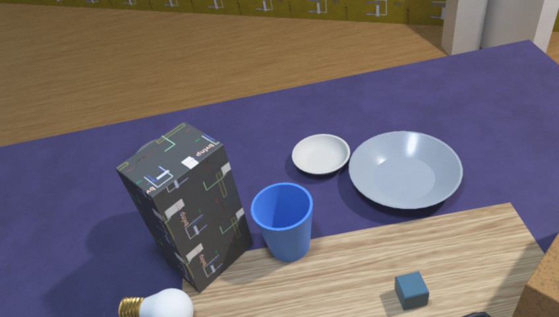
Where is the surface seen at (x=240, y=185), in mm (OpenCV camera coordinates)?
(-57, 39, 657)

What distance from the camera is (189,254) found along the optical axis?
19.36 inches

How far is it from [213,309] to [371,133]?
1.156 feet

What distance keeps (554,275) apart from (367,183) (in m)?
0.261

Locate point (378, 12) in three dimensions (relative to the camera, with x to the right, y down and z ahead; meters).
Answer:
(0.595, -0.877, 2.730)

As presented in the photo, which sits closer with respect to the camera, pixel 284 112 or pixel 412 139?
pixel 412 139

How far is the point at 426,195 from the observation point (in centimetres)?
58.8

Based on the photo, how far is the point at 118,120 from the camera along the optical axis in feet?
7.902

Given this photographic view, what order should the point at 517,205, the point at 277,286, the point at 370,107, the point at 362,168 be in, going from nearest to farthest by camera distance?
the point at 277,286
the point at 517,205
the point at 362,168
the point at 370,107

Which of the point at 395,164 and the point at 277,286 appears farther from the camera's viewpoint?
the point at 395,164

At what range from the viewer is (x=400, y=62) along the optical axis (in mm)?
2425

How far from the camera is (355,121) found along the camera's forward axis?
0.724 m

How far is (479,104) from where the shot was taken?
71.2cm

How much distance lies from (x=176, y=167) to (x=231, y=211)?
99 mm

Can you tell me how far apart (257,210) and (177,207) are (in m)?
0.111

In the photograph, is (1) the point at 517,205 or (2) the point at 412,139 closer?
(1) the point at 517,205

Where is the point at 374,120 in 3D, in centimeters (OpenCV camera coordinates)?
(15.2, -6.0, 72.0)

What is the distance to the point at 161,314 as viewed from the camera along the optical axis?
47.2 cm

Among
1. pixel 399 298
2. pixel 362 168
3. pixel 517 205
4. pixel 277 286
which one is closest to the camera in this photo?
pixel 399 298

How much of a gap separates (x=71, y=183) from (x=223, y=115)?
0.267 meters

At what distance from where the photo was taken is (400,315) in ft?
1.577

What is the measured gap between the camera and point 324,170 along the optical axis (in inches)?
25.52

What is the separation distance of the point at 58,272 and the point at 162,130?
11.34 inches
